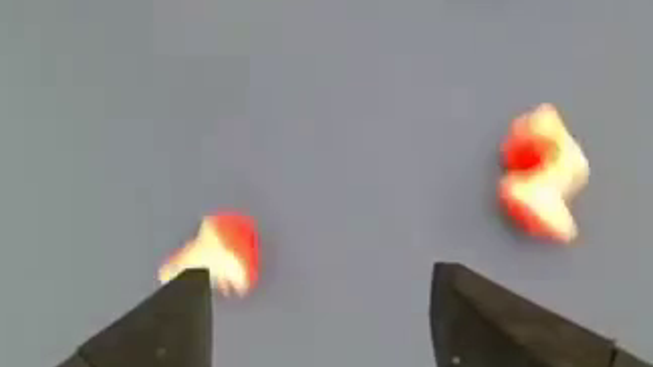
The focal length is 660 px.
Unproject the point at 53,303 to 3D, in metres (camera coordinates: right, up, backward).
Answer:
(-0.105, -0.046, -0.240)

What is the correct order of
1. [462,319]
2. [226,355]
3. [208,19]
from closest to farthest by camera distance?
[462,319] → [226,355] → [208,19]

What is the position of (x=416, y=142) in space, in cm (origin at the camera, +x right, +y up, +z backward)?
(3.8, 1.8, -29.5)

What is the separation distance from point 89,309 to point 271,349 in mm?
71

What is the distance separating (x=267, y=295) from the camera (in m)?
0.254

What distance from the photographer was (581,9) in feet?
1.128

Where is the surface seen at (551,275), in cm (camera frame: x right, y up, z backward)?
(8.8, -3.7, -27.3)

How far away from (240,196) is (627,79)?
7.54 inches

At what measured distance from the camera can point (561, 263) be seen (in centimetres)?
27.6

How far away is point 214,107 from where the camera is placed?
0.953 ft

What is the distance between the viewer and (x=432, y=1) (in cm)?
33.5

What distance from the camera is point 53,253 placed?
0.250m

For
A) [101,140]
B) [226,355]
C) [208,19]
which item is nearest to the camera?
[226,355]

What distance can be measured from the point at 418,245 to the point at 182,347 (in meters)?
0.196

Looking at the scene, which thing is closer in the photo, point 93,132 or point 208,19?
point 93,132

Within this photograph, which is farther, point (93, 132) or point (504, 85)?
point (504, 85)

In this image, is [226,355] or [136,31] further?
[136,31]

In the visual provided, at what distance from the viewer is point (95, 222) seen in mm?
258

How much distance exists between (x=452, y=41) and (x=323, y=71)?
0.216 ft

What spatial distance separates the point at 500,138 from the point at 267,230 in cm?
11.4

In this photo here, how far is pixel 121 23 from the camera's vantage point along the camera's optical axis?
12.05 inches

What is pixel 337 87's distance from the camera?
0.304 metres
